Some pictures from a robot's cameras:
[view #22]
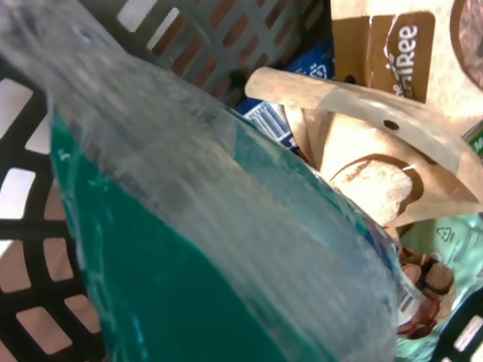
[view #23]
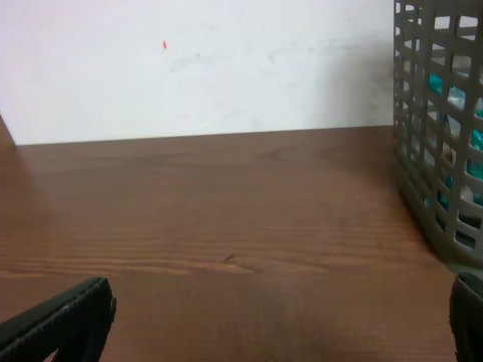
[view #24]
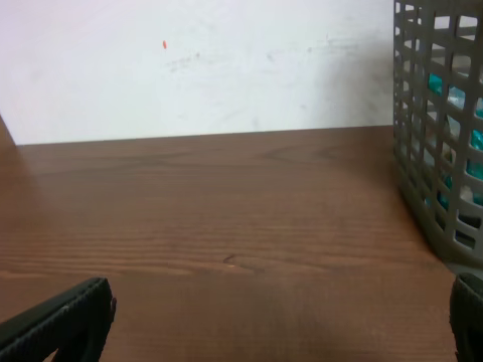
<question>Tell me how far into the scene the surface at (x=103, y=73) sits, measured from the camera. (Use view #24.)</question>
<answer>It's roughly 60.1 cm from the lens.</answer>
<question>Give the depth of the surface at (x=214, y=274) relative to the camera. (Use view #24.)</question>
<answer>Close to 32.9 cm.</answer>
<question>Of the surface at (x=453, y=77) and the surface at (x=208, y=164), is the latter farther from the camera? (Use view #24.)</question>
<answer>Yes</answer>
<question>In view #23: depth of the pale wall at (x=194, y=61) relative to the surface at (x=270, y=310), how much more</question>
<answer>The pale wall at (x=194, y=61) is 28.7 cm farther back.</answer>
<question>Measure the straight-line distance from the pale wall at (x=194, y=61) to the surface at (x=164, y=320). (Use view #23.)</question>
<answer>About 43.2 cm, straight-line.</answer>
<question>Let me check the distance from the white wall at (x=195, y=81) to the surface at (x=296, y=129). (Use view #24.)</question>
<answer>They're about 20.3 cm apart.</answer>
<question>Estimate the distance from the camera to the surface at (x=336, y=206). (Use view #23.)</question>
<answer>Maybe 39.8 cm.</answer>
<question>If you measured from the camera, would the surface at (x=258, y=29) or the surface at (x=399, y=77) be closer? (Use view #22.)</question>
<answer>Should be the surface at (x=399, y=77).</answer>
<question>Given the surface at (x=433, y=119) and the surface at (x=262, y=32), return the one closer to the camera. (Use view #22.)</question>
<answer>The surface at (x=433, y=119), I think.</answer>
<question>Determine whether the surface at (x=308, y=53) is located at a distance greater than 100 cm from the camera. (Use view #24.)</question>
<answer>No</answer>
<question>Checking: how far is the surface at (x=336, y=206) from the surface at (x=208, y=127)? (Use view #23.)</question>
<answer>About 32.4 cm.</answer>
